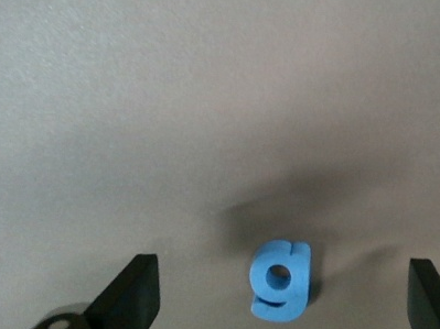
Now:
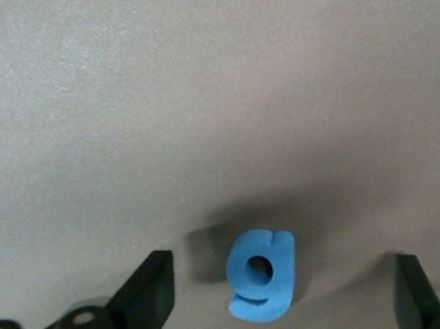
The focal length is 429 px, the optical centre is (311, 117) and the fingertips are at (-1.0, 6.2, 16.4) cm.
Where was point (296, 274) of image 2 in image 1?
[312, 271]
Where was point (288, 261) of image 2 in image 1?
[305, 268]
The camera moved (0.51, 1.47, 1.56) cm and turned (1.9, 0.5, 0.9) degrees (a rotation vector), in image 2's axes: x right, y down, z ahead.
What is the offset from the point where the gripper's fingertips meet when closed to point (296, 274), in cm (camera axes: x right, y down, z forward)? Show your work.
Match in image 1: (312, 271)
Lens distortion: small
Without the rotation = (312, 271) rotated by (-1.9, -0.5, -0.9) degrees = (311, 287)
Disparity in x = 311 - 296 = 15 px
Pixels from centre = 311 - 311 = 0 px
Depth = (focal length × move right - pixels from centre × move ahead) / disparity = (429 × 0.51 - 0 × 1.56) / 15 = (218.79 - 0) / 15 = 218.79 / 15 = 14.6 cm
Right of the camera = (x - centre x) × depth / focal length = (296 - 311) × 14.6 / 429 = -0.5 cm
Down from the camera = (y - centre y) × depth / focal length = (274 - 117) × 14.6 / 429 = 5.3 cm
From the fingertips = (right, down, depth) - fingertips = (-0.5, 5.3, 14.6) - (-1.0, 6.2, 16.4) = (0.5, -0.9, -1.8) cm
Would the fingertips close on that exact spot? yes
